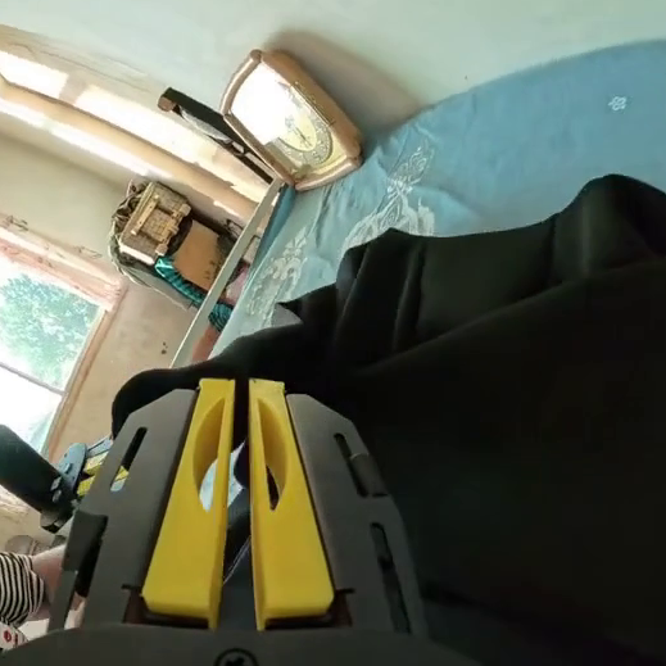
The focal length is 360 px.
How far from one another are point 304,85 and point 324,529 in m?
0.987

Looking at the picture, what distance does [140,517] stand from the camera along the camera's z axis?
0.194 ft

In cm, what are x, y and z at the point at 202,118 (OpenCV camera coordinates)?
(-45.3, -85.6, 123.1)

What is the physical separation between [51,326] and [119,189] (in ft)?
5.060

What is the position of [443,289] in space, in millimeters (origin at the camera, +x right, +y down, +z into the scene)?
(119, -48, 388)

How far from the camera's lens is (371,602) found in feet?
0.180

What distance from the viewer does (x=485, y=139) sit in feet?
1.770

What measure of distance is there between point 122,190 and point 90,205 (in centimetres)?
33.7

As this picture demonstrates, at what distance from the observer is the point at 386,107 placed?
2.672 feet

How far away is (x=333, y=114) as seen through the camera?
85.7cm

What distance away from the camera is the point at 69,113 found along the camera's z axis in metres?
1.712

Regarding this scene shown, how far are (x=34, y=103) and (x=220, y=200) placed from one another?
1487 millimetres

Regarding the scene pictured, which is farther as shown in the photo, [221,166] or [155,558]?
[221,166]

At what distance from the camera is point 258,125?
40.98 inches

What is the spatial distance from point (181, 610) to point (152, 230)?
8.893ft

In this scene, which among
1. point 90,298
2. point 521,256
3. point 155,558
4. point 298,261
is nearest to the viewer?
point 155,558

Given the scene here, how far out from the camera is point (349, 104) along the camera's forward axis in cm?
86.1

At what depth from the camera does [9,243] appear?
2.455 metres

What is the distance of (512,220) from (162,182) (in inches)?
101.56

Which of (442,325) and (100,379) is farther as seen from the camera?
(100,379)

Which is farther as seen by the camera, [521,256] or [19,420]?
[19,420]

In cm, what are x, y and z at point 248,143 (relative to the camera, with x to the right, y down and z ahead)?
(-25.1, -64.9, 112.5)

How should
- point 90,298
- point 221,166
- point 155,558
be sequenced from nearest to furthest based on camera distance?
point 155,558, point 221,166, point 90,298
